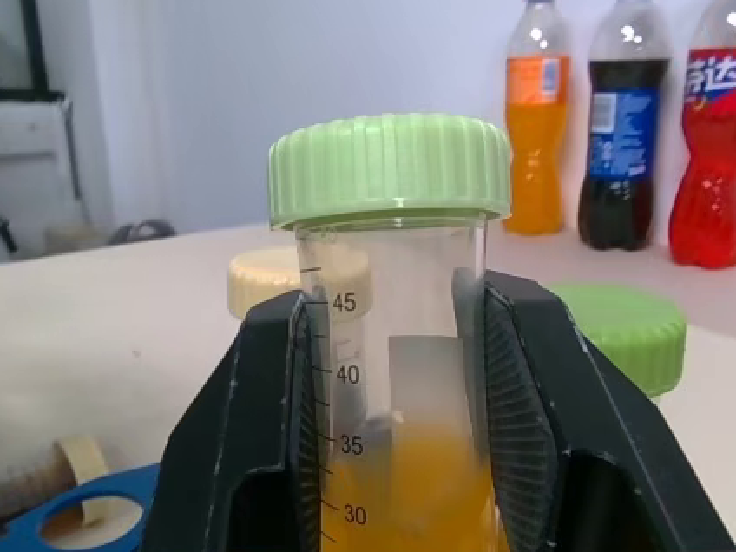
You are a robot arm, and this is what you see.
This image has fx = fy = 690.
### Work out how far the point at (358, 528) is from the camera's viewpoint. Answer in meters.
~0.10m

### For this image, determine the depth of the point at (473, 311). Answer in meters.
~0.10m

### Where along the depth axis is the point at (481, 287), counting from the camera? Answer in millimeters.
~98mm

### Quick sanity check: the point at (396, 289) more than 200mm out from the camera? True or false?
false

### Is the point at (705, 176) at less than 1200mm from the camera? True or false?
true

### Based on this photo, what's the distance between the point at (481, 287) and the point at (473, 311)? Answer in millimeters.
~4mm

